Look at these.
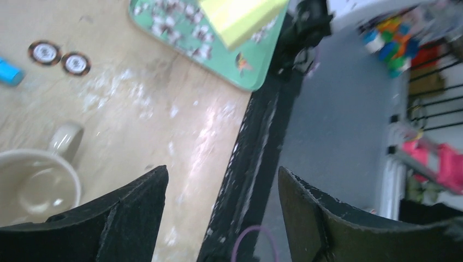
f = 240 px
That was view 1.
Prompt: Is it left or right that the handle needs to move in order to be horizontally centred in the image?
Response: right

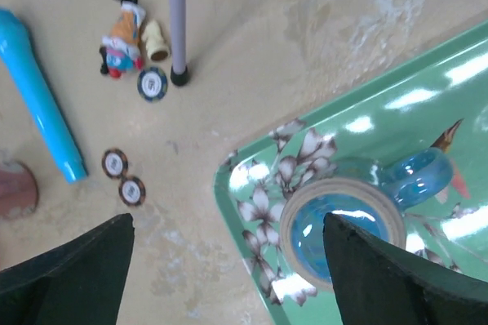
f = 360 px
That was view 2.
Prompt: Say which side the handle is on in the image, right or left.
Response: right

